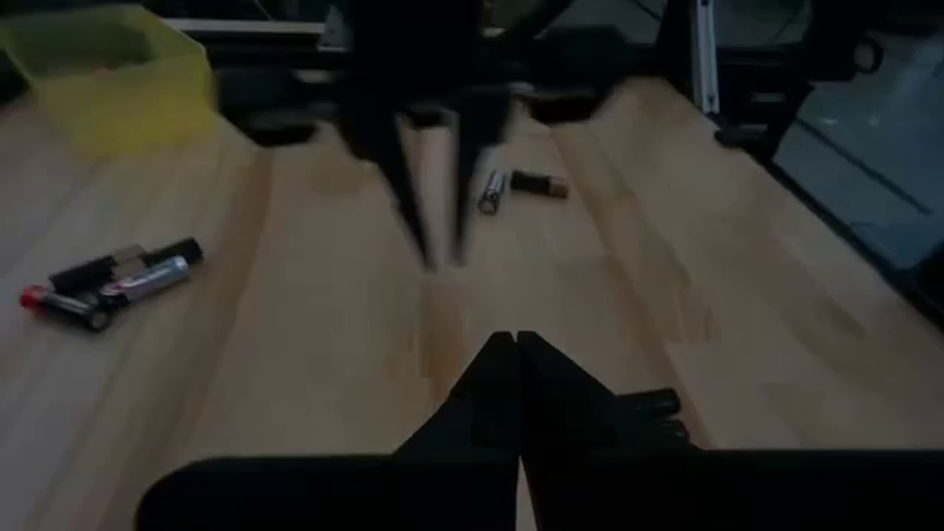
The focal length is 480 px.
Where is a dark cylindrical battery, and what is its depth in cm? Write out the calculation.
Pixel: (546, 185)
Edge pixels: (510, 179), (568, 189)
Apparent size = sqrt((568 - 510)^2 + (189 - 179)^2) = 59 px
Real size: about 4.8 cm
Depth = focal length * real size / apparent size = 480 * 4.8 / 59 = 39.1 cm
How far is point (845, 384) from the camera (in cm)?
27.0
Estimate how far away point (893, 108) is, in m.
2.905
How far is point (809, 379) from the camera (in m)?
0.270
